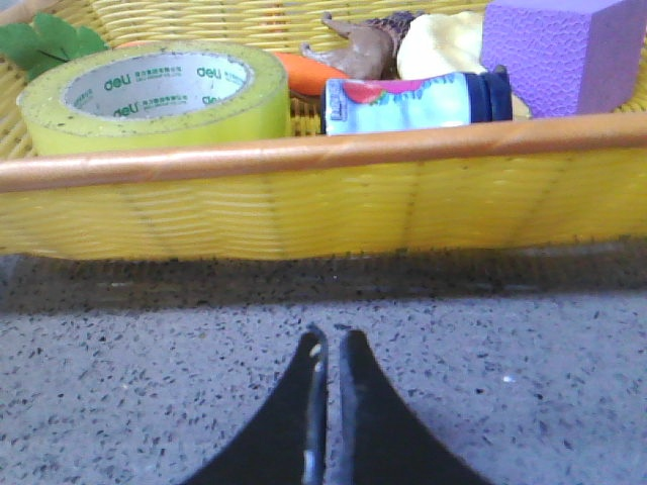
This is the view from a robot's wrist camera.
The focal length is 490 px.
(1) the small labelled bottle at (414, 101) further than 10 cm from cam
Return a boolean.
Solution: true
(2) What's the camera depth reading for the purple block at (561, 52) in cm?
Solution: about 24.8 cm
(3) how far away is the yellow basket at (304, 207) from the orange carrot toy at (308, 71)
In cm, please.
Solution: about 16.2 cm
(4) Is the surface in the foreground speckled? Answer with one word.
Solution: Yes
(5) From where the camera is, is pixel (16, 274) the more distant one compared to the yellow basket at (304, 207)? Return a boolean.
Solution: true
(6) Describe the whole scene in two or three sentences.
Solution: A yellow woven basket with a brownish rim sits on a grey speckled surface. Inside it are a roll of yellowish tape, a small container with a dark blue cap, a purple block and several other items, including something orange and something green and leafy. The dark tips of a gripper reach in from the bottom of the view.
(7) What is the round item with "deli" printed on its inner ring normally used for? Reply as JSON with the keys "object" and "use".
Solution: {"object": "roll of tape", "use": "sticking things together or sealing packages"}
